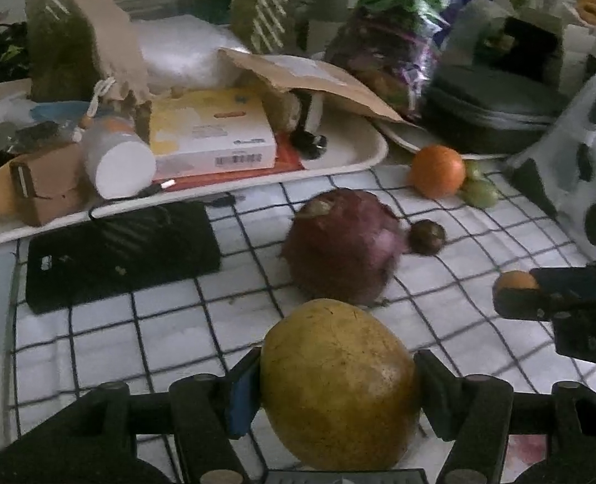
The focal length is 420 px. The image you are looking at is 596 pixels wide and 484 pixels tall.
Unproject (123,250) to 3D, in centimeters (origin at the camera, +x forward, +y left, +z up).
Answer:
(28.2, 12.7, -0.5)

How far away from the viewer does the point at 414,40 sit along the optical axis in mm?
397

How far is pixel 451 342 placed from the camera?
26.6 cm

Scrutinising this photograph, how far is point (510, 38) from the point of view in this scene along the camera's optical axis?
507 millimetres

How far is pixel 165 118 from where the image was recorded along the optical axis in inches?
14.13

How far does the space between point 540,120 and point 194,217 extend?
0.386m

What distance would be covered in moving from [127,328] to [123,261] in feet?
0.170

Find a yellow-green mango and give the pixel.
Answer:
[339, 384]

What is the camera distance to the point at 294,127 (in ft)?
1.359

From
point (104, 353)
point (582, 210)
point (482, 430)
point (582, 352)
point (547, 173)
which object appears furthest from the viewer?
point (547, 173)

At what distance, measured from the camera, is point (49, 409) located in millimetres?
199

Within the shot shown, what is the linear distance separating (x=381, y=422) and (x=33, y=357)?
22.8cm

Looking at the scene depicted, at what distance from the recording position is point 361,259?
0.783ft

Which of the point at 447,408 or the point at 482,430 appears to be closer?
the point at 482,430

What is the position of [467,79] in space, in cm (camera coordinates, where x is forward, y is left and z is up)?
(43.6, -19.7, 19.7)

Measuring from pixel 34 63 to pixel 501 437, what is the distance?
0.497 m

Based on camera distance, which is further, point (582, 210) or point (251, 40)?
point (251, 40)

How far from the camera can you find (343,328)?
122 mm
